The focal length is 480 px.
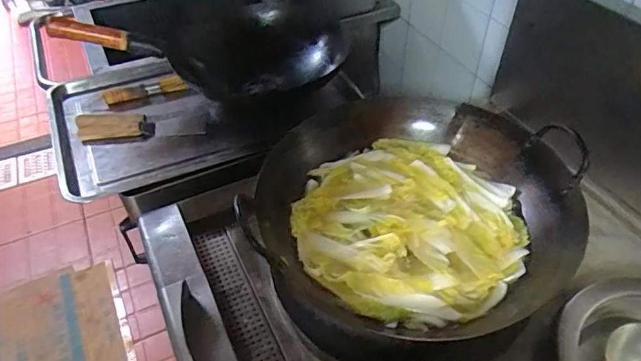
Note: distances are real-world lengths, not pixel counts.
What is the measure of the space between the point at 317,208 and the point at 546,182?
347 millimetres

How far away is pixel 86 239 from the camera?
5.809 ft

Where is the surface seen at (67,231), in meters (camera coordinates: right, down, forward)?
(-0.956, 0.194, 1.864)

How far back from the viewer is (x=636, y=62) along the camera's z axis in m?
0.82

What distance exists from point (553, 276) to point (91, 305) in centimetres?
148.2

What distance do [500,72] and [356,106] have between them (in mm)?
388

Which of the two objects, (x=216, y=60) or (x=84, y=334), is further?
(x=84, y=334)

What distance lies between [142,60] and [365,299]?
0.76 meters

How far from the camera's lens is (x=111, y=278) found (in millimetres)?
1640

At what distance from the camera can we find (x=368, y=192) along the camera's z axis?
77.0 centimetres

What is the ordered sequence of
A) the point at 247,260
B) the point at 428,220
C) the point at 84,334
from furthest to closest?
the point at 84,334
the point at 247,260
the point at 428,220

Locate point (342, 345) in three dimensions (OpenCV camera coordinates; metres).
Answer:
(0.030, 0.222, 0.650)

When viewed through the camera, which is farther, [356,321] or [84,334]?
[84,334]

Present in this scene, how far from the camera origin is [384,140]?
0.83 metres

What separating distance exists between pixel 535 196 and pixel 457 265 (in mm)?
171

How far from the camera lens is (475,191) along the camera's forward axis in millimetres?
756

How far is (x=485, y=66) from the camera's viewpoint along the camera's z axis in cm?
117.2

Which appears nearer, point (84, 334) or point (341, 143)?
point (341, 143)

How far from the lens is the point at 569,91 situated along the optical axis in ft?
2.99

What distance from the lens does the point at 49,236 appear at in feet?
6.09

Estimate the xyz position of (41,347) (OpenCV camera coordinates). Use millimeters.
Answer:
(-860, 515, 1521)

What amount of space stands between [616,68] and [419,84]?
22.36 inches

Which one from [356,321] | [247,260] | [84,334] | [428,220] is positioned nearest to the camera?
[356,321]
